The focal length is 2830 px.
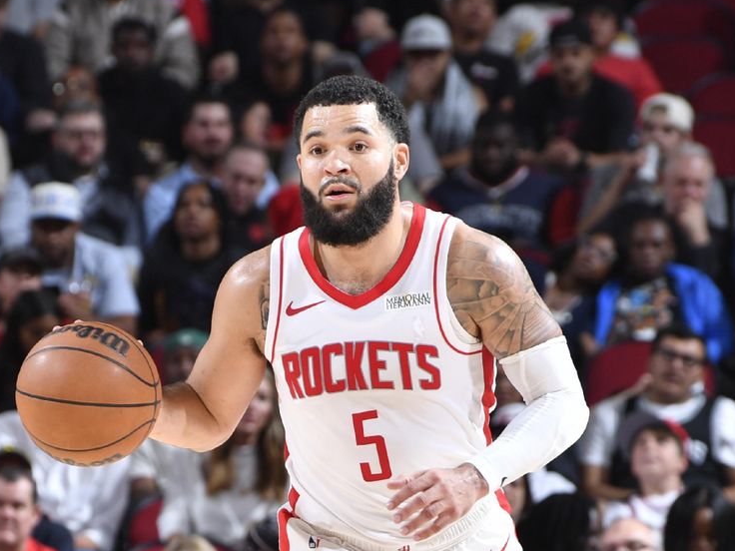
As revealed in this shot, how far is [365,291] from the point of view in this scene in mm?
8445

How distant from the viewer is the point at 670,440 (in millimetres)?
14811

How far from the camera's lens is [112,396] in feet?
27.2

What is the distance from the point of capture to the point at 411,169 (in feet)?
65.5

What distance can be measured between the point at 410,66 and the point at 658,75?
4051 mm

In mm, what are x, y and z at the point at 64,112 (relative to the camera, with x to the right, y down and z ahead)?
(-2080, -1121, 19445)

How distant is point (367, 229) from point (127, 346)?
844mm

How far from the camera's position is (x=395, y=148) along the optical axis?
8524 millimetres

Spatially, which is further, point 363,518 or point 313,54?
point 313,54

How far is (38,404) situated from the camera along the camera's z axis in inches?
326

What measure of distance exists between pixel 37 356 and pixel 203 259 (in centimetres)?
930

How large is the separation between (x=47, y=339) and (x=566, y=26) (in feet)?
42.1

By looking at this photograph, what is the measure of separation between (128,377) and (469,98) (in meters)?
12.8

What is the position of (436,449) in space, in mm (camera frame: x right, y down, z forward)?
(203, 511, 8305)

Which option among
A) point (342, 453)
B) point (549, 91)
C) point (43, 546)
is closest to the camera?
point (342, 453)

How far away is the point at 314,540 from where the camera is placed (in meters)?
8.49

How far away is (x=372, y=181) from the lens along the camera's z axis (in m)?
8.29

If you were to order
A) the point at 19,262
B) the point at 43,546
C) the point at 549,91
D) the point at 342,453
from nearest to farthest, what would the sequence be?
the point at 342,453 < the point at 43,546 < the point at 19,262 < the point at 549,91

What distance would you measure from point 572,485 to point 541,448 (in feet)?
24.3

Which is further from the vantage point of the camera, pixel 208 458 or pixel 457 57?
pixel 457 57

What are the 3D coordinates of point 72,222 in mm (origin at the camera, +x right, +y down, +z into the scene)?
(-1838, -333, 17649)

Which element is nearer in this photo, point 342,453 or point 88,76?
point 342,453

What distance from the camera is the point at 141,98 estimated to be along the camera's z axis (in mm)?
21243
